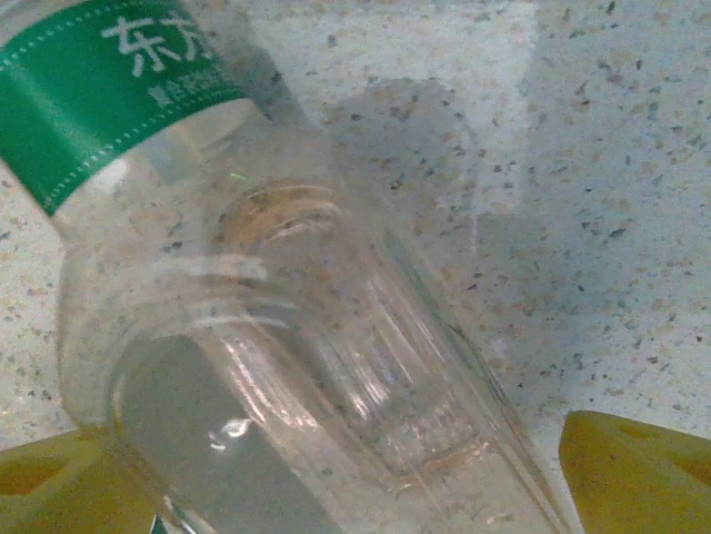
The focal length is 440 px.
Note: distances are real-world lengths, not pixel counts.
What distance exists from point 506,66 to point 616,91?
0.083 feet

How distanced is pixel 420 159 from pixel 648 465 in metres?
0.07

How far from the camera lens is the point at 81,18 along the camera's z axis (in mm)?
67

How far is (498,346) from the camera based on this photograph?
11.7cm

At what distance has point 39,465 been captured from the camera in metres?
0.07

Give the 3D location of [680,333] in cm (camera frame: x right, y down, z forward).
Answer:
(8.5, 1.6, 11.3)

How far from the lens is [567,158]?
101 mm

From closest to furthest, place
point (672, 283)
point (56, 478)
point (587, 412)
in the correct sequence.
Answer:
point (56, 478), point (587, 412), point (672, 283)

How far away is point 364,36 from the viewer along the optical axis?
9.6cm

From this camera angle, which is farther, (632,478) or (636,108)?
(636,108)

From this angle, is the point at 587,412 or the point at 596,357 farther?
the point at 596,357

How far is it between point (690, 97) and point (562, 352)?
0.218 ft

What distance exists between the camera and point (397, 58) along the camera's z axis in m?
0.10

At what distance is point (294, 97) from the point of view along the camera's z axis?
101mm

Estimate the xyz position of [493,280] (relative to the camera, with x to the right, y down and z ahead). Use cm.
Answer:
(3.5, 0.2, 11.1)

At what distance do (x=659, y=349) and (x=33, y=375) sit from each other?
17.8 cm

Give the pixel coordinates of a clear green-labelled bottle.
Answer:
(257, 302)

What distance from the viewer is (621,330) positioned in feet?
0.37
